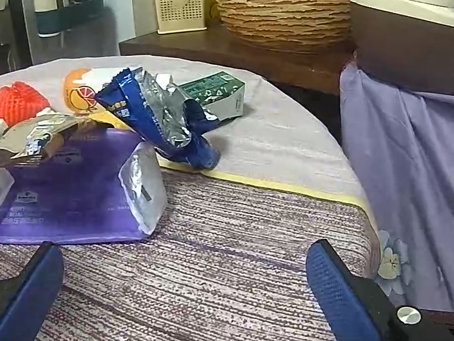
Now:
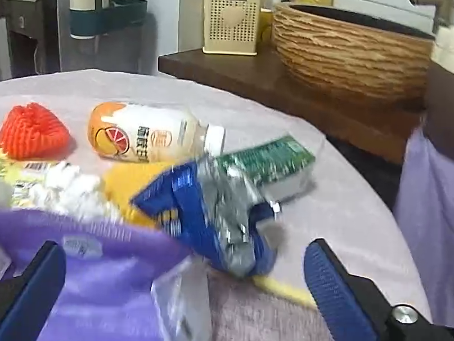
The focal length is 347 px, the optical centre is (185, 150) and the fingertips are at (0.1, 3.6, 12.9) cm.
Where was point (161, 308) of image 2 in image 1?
[126, 185]
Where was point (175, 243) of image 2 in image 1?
[131, 135]
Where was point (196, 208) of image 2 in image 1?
[138, 99]
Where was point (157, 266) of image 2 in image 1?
[122, 159]
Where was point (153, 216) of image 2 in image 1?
[109, 107]
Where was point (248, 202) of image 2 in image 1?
[182, 100]
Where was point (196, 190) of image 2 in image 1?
[135, 84]
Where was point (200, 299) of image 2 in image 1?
[153, 171]
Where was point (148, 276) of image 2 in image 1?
[116, 169]
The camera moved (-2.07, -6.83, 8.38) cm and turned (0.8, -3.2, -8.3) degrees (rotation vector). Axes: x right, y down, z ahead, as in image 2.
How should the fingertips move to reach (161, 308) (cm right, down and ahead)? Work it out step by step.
Match in image 1: (126, 185)
Lens distortion: too large to triangulate
Depth: about 19.1 cm
Right of the camera: about -1.4 cm
Down from the camera: about 9.3 cm
From the fingertips = (right, down, depth) - fingertips = (-1.4, 9.3, 19.1) - (0.1, 3.6, 12.9) = (-1.5, 5.7, 6.2) cm
Would the fingertips close on that exact spot? no
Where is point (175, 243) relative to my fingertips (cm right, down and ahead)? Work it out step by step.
Match in image 1: (131, 135)
Lens distortion: small
With the camera's turn undone = (131, 135) rotated by (-0.8, 3.2, 8.3) degrees = (153, 134)
Disparity in y = 134 - 243 = -109 px
Pixels from centre = 134 - 150 = -16 px
Depth = (focal length * move down - pixels from centre * move ahead) / disparity = (347 * (-6.83) - (-16) * 8.38) / (-109) = (-2370.01 - (-134.08)) / (-109) = -2235.93 / (-109) = 20.5 cm
Right of the camera = (x - centre x) * depth / focal length = (175 - 185) * 20.5 / 347 = -0.6 cm
Down from the camera = (y - centre y) * depth / focal length = (243 - 150) * 20.5 / 347 = 5.5 cm
From the fingertips = (right, down, depth) - fingertips = (-0.6, 5.5, 20.5) - (0.1, 3.6, 12.9) = (-0.7, 1.9, 7.6) cm
Would the fingertips close on that exact spot? no
